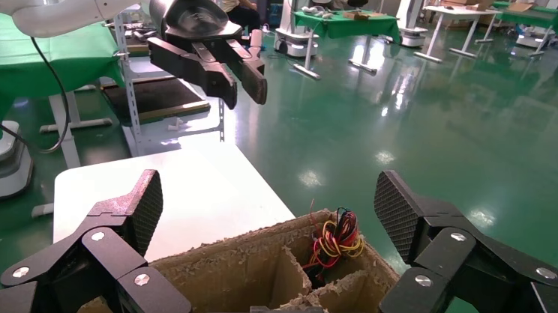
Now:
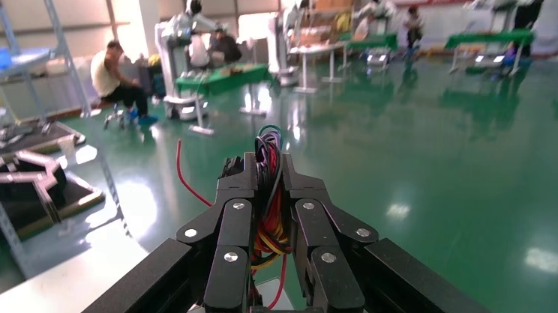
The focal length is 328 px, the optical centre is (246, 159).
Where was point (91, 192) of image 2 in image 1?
[200, 99]
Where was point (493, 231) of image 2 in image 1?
out of view
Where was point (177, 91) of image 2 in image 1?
[292, 25]
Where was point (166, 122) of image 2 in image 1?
[272, 53]
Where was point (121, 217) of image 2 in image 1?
[220, 130]
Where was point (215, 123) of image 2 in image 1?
[318, 67]
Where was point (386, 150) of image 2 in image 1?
[503, 146]
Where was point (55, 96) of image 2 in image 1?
hidden
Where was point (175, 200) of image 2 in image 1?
[265, 130]
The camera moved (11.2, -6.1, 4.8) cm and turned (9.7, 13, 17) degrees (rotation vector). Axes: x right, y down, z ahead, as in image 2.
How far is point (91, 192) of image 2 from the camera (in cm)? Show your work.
Same point in image 1: (200, 99)
Lens distortion: small
Without the rotation = (200, 99) rotated by (-9.7, -13, -17) degrees = (114, 181)
Parallax in x = 114 - 91 = 23 px
Pixels from centre = 114 - 246 = -132 px
Depth = (focal length * move right - pixels from centre * move ahead) / parallax = (328 * 11.2 - (-132) * 4.8) / 23 = (3673.6 - (-633.6)) / 23 = 4307.2 / 23 = 187.3 cm
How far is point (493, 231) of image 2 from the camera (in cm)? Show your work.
Same point in image 1: out of view, so can't triangulate
Depth by eye ≈ 196.8 cm
